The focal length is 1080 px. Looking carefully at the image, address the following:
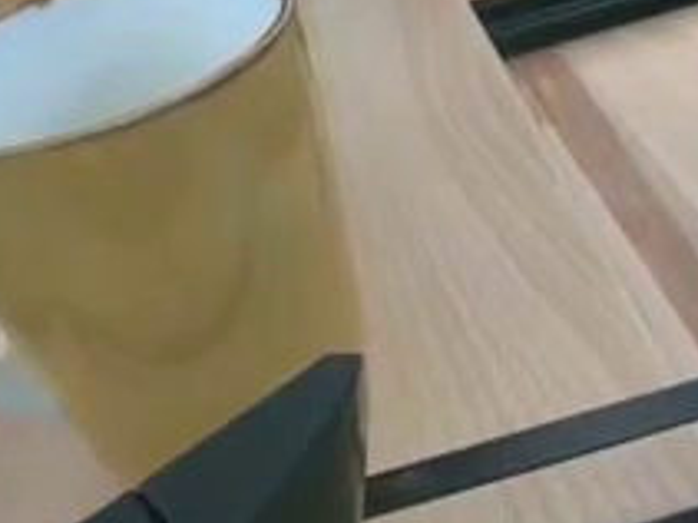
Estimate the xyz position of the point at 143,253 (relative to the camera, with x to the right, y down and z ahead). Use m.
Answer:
(-0.043, -0.002, 0.234)

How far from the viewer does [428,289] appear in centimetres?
34.0

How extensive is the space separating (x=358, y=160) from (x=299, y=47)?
0.568ft

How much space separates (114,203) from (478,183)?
18.5 cm

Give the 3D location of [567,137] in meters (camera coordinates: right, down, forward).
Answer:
(0.139, -0.079, 0.666)

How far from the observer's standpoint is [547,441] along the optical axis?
248mm

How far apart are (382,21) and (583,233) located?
210mm

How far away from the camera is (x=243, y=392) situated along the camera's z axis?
272mm

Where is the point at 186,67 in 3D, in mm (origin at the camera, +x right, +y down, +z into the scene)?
(-37, -45, 254)

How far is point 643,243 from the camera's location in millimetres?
563

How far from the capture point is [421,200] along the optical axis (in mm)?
381

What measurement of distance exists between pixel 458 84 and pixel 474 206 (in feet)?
0.302

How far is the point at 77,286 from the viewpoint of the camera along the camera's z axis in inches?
9.31

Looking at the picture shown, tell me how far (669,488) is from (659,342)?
0.176 feet

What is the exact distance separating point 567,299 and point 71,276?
0.150 metres

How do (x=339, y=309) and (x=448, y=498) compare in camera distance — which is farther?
(x=339, y=309)

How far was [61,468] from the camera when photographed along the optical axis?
539 mm

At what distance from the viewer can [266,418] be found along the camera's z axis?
0.298ft

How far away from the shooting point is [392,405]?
0.305 meters
